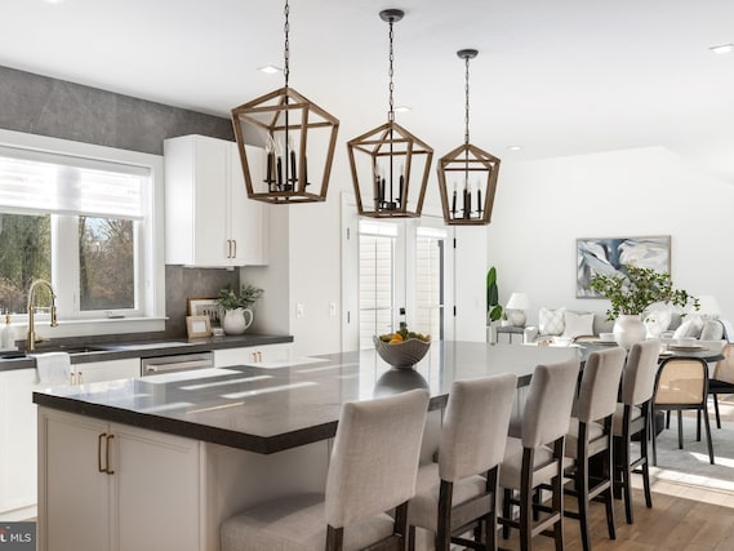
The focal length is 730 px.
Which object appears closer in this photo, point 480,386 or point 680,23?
point 480,386

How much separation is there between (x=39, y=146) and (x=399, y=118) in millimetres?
2682

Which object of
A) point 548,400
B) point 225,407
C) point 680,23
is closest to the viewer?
point 225,407

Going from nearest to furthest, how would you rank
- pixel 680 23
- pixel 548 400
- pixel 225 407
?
pixel 225 407 < pixel 548 400 < pixel 680 23

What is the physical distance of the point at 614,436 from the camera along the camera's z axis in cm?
416

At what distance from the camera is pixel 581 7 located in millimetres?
3446

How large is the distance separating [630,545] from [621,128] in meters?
3.76

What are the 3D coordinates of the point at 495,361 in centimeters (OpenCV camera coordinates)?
(66, 44, 375)

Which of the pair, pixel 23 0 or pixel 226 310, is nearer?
pixel 23 0

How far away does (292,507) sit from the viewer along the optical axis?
2.31 meters

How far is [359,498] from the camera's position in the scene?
201 cm

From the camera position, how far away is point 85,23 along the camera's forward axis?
3637 millimetres

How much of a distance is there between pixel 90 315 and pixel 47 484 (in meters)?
2.45

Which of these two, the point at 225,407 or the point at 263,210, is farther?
the point at 263,210

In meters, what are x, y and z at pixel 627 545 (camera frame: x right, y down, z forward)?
(1.31, 1.36, 3.67)

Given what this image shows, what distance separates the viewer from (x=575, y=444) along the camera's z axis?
3569mm

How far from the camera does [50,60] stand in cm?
428

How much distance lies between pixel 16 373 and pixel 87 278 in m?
1.11

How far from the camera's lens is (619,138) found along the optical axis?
21.8ft

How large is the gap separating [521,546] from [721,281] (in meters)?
8.30

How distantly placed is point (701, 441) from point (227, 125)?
4.63m

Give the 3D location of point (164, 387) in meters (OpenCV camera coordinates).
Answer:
(-0.79, 0.44, 2.84)

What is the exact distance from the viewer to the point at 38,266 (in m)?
4.70
